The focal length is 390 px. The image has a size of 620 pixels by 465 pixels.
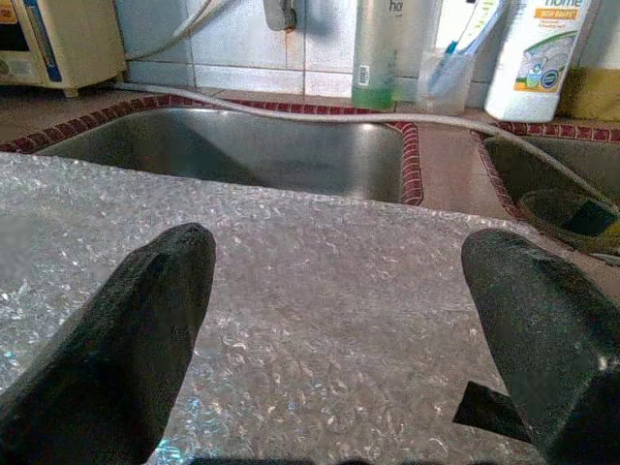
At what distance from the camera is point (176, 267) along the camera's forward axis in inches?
3.08

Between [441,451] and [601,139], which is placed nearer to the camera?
[441,451]

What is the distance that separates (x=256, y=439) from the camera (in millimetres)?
121

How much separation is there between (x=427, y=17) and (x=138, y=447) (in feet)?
1.973

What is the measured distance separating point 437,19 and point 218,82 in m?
0.351

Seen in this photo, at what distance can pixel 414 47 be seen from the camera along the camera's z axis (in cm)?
55.1

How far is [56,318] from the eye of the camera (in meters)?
0.155

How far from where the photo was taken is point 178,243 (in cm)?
8.6

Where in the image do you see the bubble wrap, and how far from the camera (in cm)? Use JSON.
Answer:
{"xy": [320, 291], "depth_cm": 16.8}

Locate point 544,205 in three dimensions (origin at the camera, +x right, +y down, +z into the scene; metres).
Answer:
(0.296, -0.025, 0.484)

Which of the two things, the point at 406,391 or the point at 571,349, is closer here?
the point at 571,349

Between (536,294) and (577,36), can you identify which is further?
(577,36)

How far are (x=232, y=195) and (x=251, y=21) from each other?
0.470 metres

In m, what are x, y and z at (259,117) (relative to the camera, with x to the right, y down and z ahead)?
(-0.071, -0.158, 0.572)

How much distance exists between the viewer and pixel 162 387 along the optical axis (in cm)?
7.0

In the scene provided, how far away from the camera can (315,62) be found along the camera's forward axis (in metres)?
0.604

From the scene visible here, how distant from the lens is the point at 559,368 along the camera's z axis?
0.216 ft

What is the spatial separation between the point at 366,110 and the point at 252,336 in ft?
1.526
